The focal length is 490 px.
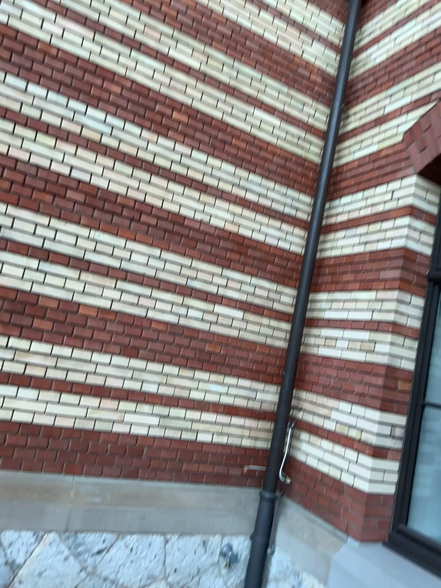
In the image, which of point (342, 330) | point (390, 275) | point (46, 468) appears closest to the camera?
point (46, 468)

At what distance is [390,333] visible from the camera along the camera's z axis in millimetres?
3188

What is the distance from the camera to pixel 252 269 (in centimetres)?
375

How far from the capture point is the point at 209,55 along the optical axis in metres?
3.66

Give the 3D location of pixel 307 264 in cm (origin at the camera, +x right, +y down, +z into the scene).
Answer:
(70, -19, 385)

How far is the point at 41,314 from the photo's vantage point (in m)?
3.04

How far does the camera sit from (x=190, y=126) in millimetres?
3566

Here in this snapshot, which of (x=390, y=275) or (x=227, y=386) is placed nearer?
(x=390, y=275)

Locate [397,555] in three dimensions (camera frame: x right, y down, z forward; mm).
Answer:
(1046, 1579, 2857)

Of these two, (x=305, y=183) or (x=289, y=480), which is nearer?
(x=289, y=480)

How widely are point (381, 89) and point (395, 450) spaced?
2.65m

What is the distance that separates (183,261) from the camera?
349cm

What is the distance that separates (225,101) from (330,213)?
1212mm

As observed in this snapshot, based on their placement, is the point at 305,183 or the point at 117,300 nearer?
the point at 117,300

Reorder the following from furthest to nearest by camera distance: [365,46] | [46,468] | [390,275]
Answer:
[365,46] > [390,275] > [46,468]

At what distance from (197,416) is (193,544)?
2.81 ft

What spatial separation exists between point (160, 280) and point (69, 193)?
2.75ft

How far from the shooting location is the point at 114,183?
129 inches

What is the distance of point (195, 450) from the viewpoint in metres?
3.47

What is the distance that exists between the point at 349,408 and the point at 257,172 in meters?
1.90

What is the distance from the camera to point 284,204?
3.91 metres

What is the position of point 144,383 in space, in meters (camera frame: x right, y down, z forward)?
(-0.51, 0.66, 3.32)

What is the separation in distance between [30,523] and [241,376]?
1678mm
